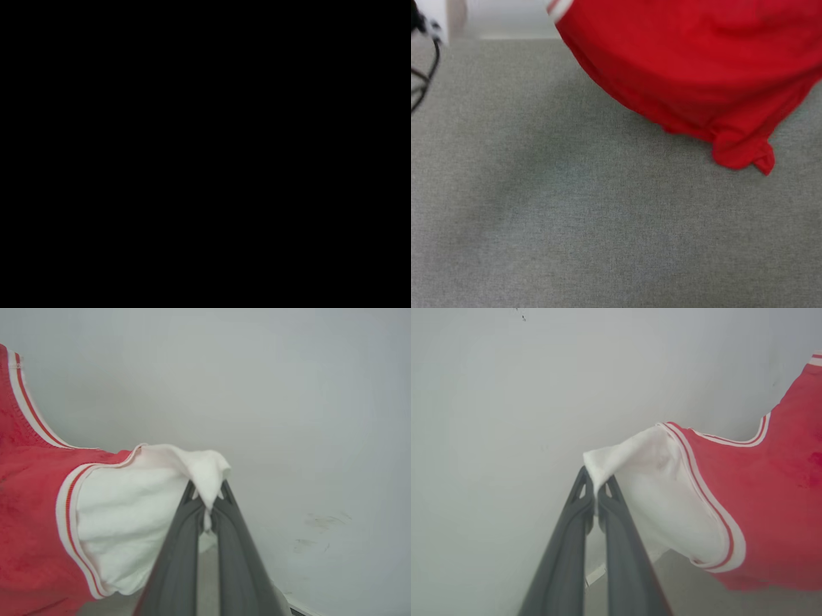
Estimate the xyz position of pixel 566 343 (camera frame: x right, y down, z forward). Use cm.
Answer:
(-8.0, -19.0, 32.2)

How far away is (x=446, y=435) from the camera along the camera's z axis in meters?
0.296

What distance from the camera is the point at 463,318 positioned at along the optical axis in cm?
25.6

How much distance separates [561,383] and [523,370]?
6.2cm

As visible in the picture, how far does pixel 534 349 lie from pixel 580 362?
73mm

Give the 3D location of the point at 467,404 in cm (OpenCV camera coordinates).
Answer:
(-22.3, -8.6, 29.4)

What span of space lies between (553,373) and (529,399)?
2.29 inches

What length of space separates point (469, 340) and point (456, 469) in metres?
0.196

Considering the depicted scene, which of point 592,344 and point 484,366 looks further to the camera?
point 592,344

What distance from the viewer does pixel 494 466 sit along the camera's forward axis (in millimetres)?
342

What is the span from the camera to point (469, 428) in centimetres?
30.6

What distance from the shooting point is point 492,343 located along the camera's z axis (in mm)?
280

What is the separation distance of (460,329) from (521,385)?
10.5 cm

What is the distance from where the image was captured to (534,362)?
313 mm

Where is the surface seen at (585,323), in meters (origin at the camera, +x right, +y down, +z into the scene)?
(-0.049, -0.224, 0.324)

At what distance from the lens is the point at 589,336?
333mm

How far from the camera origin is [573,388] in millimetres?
351

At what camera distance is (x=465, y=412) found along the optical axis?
29.7 cm
